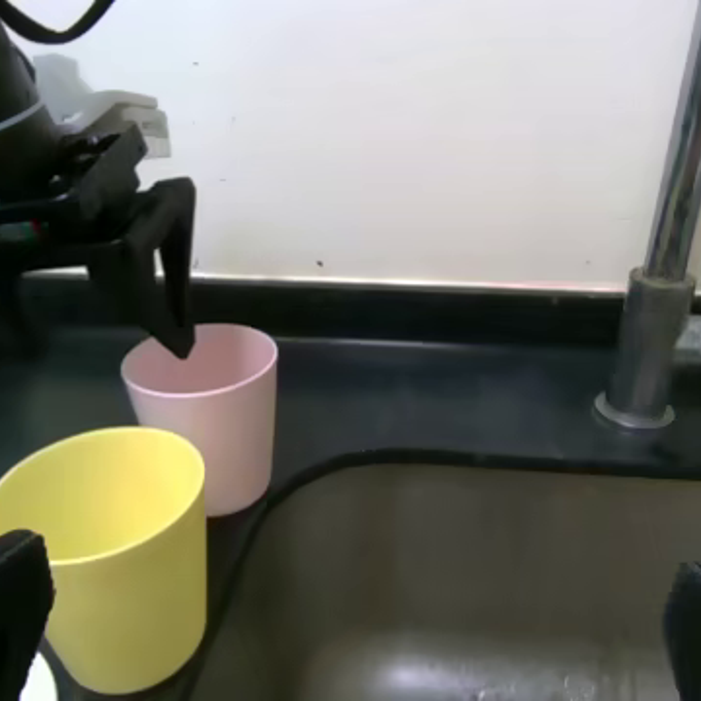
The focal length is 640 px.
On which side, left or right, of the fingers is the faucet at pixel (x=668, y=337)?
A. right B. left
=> A
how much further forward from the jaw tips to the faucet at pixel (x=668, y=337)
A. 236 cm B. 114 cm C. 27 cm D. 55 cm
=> C
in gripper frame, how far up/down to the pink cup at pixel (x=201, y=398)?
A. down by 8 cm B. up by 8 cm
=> A
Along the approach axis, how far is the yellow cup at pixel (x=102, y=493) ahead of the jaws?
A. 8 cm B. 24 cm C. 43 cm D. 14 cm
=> D
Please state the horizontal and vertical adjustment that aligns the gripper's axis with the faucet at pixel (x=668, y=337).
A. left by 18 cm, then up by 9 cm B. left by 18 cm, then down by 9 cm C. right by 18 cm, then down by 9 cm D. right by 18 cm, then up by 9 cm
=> C
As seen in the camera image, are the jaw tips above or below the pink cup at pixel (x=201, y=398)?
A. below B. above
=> A
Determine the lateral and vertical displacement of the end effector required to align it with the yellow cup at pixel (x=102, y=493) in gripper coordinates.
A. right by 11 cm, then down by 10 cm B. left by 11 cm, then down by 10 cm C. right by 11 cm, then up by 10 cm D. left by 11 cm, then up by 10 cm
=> B
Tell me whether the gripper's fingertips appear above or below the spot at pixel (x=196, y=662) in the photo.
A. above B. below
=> A
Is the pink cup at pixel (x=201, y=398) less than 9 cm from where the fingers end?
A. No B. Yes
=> A
